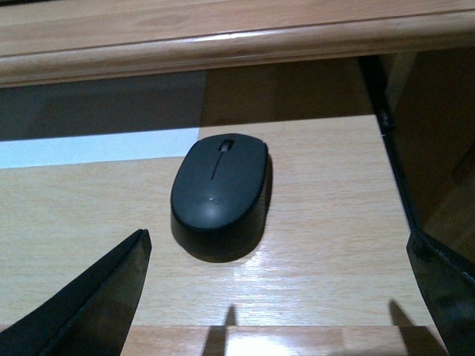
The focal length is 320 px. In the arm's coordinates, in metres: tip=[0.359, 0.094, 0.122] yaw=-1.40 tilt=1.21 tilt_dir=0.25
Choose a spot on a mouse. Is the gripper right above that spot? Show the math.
Mouse: pixel (219, 195)
Spot straight below the gripper: (291, 314)
Error right in the picture ~ -0.035 m
Error up in the picture ~ 0.060 m
Picture right, in the arm's axes = (cos(yaw), sin(yaw)) = (cos(-1.40), sin(-1.40)) = (0.170, -0.985)
Picture up, in the arm's axes = (-sin(yaw), cos(yaw)) = (0.985, 0.170)
Move = error right * picture right + error up * picture up = -0.035 * (0.170, -0.985) + 0.060 * (0.985, 0.170) = (0.053, 0.045) m
Goal = tip + move = (0.359, 0.094) + (0.053, 0.045) = (0.412, 0.139) m
Length of the move = sqrt(0.053**2 + 0.045**2) = 0.070 m
Lined up (within 0.02 m)? 0.070 >= 0.02, so no
